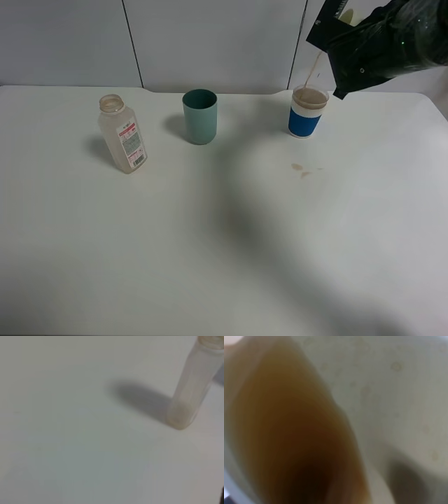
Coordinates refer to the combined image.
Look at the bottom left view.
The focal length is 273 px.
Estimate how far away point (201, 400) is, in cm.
37.4
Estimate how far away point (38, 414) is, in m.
0.412
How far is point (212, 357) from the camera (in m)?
0.324
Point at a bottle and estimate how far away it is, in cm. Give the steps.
Position in the image: (193, 386)
Opposite edges: (182, 372), (209, 385)
Apparent size = sqrt((209 - 182)^2 + (385 - 372)^2) = 30 px
Physical size ≈ 3.9 cm
Distance = focal length * physical size / apparent size = 273 * 3.9 / 30 = 35.5 cm
